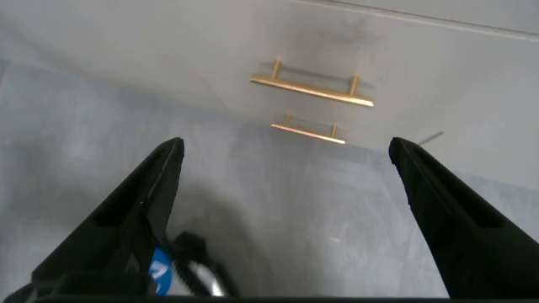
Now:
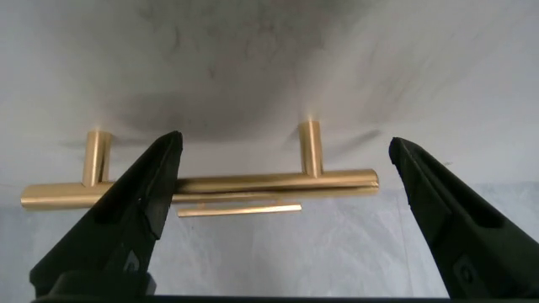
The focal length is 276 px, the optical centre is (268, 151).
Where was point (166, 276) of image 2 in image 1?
[245, 170]
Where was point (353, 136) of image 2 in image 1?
[381, 90]
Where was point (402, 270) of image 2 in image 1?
[405, 223]
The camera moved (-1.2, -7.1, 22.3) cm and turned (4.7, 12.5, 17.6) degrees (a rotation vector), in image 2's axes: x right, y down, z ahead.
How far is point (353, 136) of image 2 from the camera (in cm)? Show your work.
Match in image 1: (381, 90)
Lens distortion: small
Without the rotation = (381, 90) rotated by (-4.7, -12.5, -17.6) degrees = (297, 96)
Parallax in x = 297 − 353 = -56 px
Pixels from centre = 297 − 268 = 29 px
Depth = (focal length × move right − pixels from centre × move ahead) / parallax = (276 × (-1.2) − 29 × 22.3) / (-56) = (-331.2 − 646.7) / (-56) = -977.9 / (-56) = 17.5 cm
